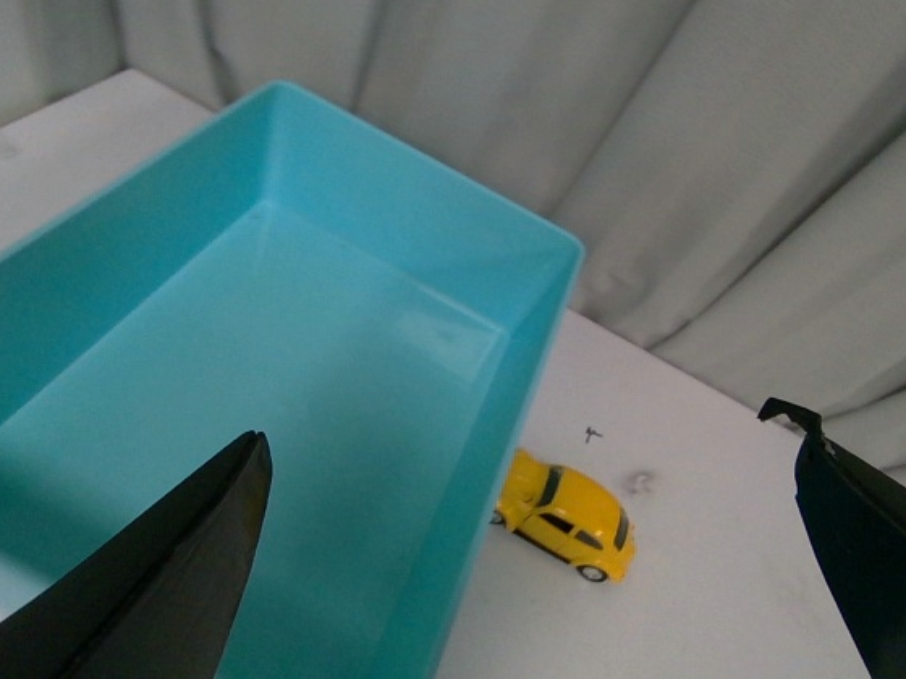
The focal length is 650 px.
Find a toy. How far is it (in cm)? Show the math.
Position in the image: (562, 510)
Edges: (548, 550), (591, 479)
Size in the image = √((591 − 548)² + (550 − 479)²) = 83 px
Actual size ≈ 5.0 cm
Distance from the camera = focal length × actual size ÷ size in the image = 650 × 5.0 ÷ 83 = 39.2 cm
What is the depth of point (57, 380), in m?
0.35
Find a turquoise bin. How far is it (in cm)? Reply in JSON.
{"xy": [292, 278], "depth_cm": 46.8}
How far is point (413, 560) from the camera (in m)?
0.36
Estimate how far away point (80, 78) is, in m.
0.50
